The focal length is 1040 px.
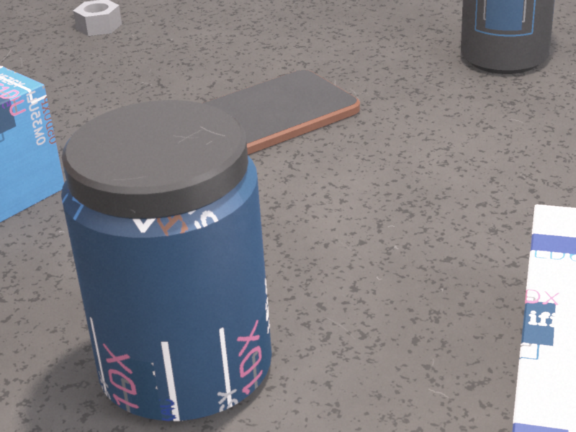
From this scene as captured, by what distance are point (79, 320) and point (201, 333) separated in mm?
120

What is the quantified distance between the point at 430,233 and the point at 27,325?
8.83 inches

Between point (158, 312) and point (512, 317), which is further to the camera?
point (512, 317)

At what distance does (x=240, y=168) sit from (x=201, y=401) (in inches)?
4.27

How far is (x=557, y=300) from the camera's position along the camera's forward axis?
434 millimetres

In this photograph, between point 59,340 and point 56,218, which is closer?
point 59,340

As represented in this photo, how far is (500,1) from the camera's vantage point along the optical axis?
2.323ft

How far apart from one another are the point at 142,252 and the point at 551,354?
0.543 ft

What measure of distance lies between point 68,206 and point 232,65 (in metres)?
0.37

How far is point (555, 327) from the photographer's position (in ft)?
1.38

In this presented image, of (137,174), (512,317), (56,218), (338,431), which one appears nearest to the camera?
(137,174)

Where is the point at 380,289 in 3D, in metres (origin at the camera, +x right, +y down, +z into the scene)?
(0.048, 0.038, 0.543)

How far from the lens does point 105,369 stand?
464 millimetres

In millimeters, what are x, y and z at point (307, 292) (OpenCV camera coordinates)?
(10, 40, 544)

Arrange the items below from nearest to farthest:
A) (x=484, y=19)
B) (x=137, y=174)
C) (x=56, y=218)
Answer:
(x=137, y=174) → (x=56, y=218) → (x=484, y=19)

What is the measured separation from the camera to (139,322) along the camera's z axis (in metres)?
0.43

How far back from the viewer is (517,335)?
0.51 metres

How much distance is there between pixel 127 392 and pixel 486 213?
24.3 centimetres

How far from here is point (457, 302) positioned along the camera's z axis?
1.741ft

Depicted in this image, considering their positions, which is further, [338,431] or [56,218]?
[56,218]

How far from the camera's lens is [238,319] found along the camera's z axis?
1.467ft

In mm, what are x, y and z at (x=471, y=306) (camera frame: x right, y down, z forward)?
(93, 46, 527)

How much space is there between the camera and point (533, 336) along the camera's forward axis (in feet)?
1.36
